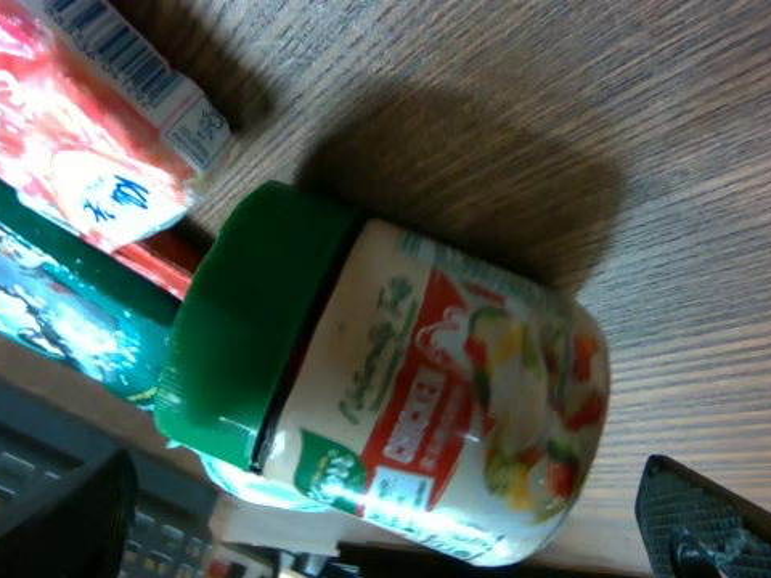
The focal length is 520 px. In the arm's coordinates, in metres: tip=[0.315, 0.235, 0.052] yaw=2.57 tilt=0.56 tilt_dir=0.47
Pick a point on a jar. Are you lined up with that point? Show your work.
Jar: at (386, 374)
Where the gripper would land: (395, 448)
Gap right in the picture ≈ -0.005 m
Gap up in the picture ≈ 0.009 m
Picture right, in the arm's axes = (cos(yaw), sin(yaw)) = (cos(2.57), sin(2.57)) = (-0.841, 0.541)
Picture up, in the arm's axes = (-sin(yaw), cos(yaw)) = (-0.541, -0.841)
Move = gap right × picture right + gap up × picture up = -0.005 × (-0.841, 0.541) + 0.009 × (-0.541, -0.841) = (-0.001, -0.010) m
Target = tip + move = (0.315, 0.235) + (-0.001, -0.010) = (0.314, 0.225) m
Distance to move = √((-0.001)² + (-0.010)²) = 0.010 m
Lined up (within 0.02 m)? 0.010 < 0.02, so yes
